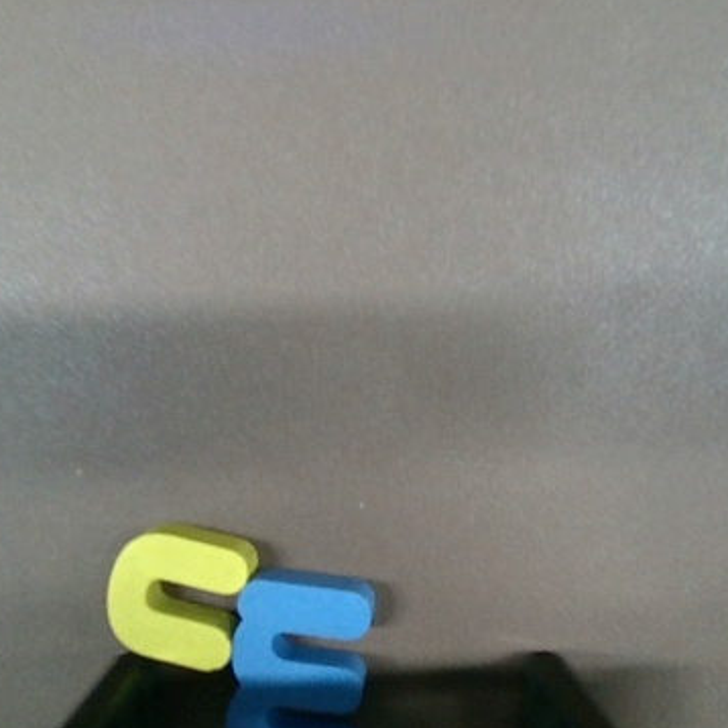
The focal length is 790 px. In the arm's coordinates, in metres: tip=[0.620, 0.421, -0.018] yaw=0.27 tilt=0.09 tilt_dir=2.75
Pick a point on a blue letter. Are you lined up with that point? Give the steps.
Blue letter: at (297, 674)
Where the gripper would land: (344, 669)
Offset right in the picture ≈ -0.006 m
Offset up in the picture ≈ 0.007 m
Picture right, in the arm's axes = (cos(yaw), sin(yaw)) = (cos(0.27), sin(0.27)) = (0.964, 0.267)
Picture up, in the arm's axes = (-sin(yaw), cos(yaw)) = (-0.267, 0.964)
Move = offset right × picture right + offset up × picture up = -0.006 × (0.964, 0.267) + 0.007 × (-0.267, 0.964) = (-0.008, 0.005) m
Goal = tip + move = (0.620, 0.421) + (-0.008, 0.005) = (0.612, 0.426) m
Distance to move = √((-0.008)² + 0.005²) = 0.009 m
Lined up (within 0.02 m)? 0.009 < 0.02, so yes
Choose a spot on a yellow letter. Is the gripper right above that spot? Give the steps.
Yellow letter: at (175, 596)
Where the gripper would land: (344, 669)
Offset right in the picture ≈ -0.031 m
Offset up in the picture ≈ 0.021 m
Picture right, in the arm's axes = (cos(yaw), sin(yaw)) = (cos(0.27), sin(0.27)) = (0.964, 0.267)
Picture up, in the arm's axes = (-sin(yaw), cos(yaw)) = (-0.267, 0.964)
Move = offset right × picture right + offset up × picture up = -0.031 × (0.964, 0.267) + 0.021 × (-0.267, 0.964) = (-0.035, 0.012) m
Goal = tip + move = (0.620, 0.421) + (-0.035, 0.012) = (0.585, 0.433) m
Distance to move = √((-0.035)² + 0.012²) = 0.037 m
Lined up (within 0.02 m)? 0.037 ≥ 0.02, so no
